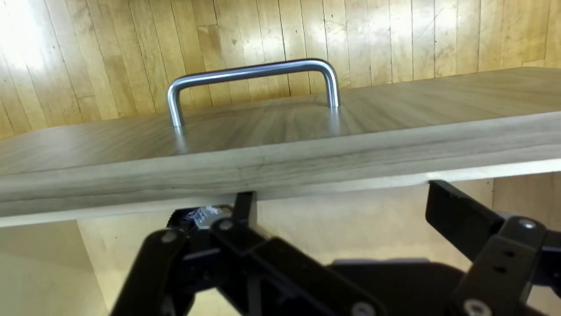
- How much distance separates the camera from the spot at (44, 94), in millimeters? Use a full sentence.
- The photo places the spot at (44, 94) at a depth of 966 mm.
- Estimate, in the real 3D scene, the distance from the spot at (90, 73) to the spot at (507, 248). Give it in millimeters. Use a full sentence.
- The actual distance between the spot at (90, 73) and the spot at (507, 248) is close to 1092 mm.
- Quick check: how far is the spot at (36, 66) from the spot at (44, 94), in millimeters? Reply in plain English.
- Straight-line distance, the spot at (36, 66) to the spot at (44, 94): 80 mm.
